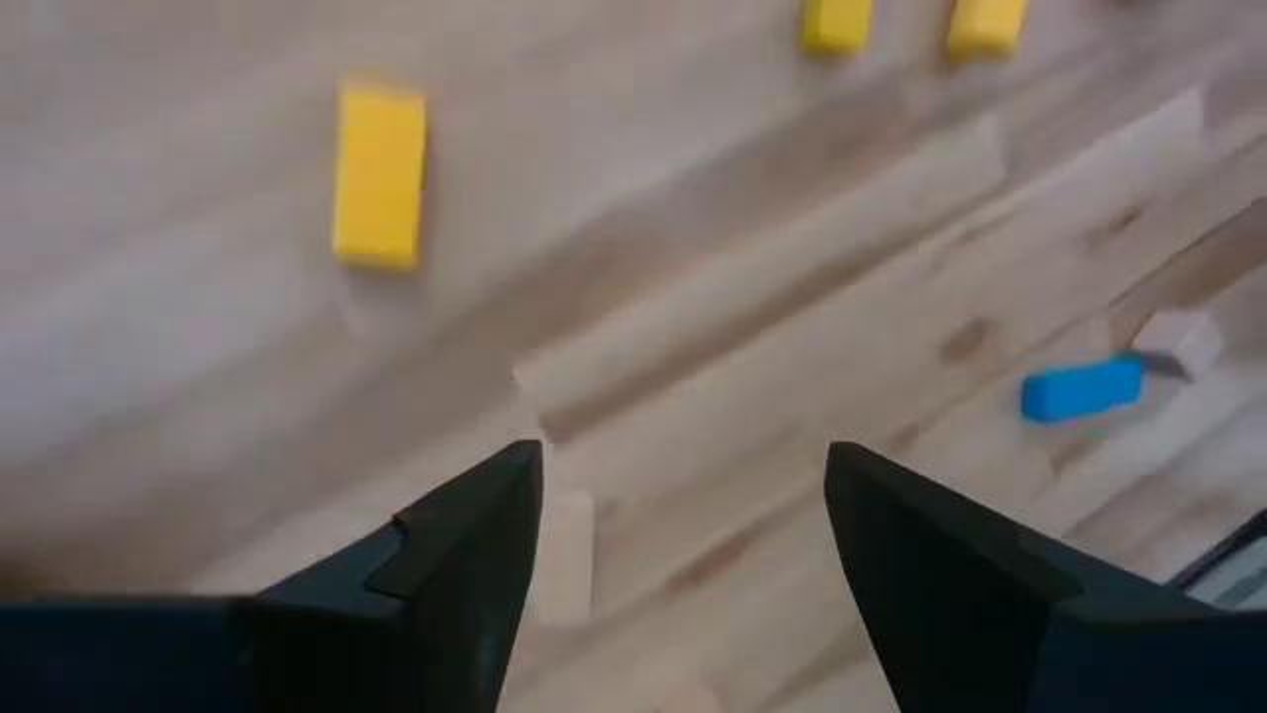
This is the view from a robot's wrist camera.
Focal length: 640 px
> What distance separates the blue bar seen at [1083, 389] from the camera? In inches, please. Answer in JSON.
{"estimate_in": 14.5}
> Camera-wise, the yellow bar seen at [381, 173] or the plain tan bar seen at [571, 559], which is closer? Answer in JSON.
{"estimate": "yellow bar"}
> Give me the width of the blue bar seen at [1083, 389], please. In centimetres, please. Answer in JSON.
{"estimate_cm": 3.1}
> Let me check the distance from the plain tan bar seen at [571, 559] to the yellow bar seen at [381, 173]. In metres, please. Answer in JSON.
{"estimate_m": 0.188}
